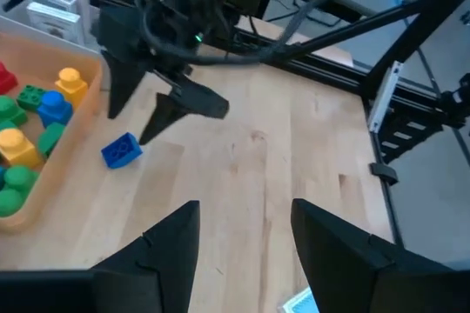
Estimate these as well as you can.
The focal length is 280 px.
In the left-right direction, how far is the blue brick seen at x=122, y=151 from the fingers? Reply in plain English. For the fingers to line up with the blue brick seen at x=122, y=151, the hand should shift 14.4 cm to the left.
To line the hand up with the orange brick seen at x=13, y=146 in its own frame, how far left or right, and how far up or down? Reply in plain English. To center the orange brick seen at x=13, y=146 on the tool axis, the gripper moves 24.7 cm to the left and 4.0 cm down.
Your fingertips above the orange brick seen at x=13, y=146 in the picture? No.
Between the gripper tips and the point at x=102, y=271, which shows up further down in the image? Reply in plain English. The point at x=102, y=271 is further down in the image.
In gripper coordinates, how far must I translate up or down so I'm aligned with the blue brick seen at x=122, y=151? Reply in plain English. The TCP, moving up or down in the gripper's frame to center on the blue brick seen at x=122, y=151, needs to go 6.8 cm down.
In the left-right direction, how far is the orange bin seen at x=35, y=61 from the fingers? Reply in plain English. For the fingers to line up with the orange bin, the hand should shift 28.4 cm to the left.
